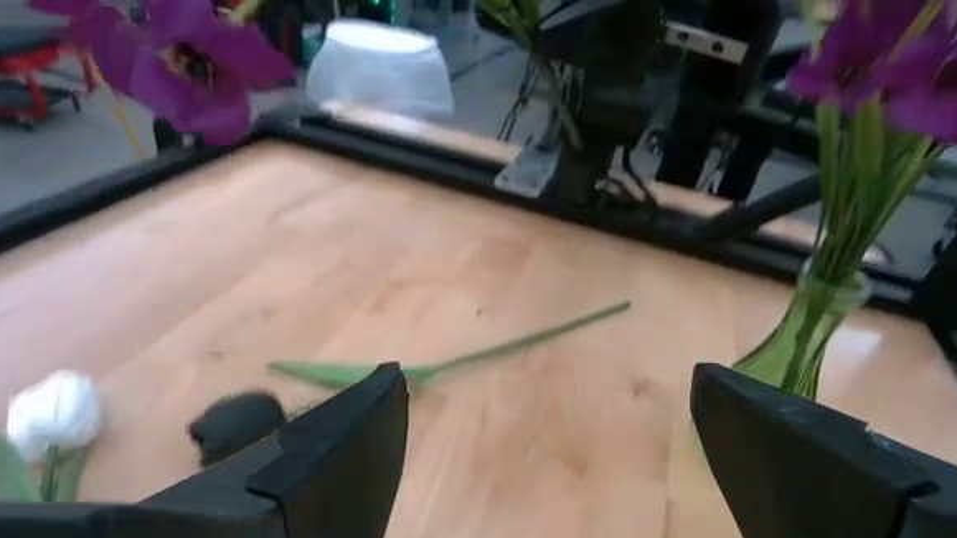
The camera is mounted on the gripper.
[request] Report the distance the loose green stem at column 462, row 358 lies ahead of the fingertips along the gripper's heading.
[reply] 237mm
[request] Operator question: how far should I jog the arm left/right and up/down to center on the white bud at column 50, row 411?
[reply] 228mm to the left, 82mm down
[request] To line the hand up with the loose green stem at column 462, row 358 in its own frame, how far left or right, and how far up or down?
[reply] 36mm to the left, 108mm down
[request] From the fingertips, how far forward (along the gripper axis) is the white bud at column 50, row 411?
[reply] 125mm
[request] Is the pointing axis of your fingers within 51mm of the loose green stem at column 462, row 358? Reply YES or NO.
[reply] NO
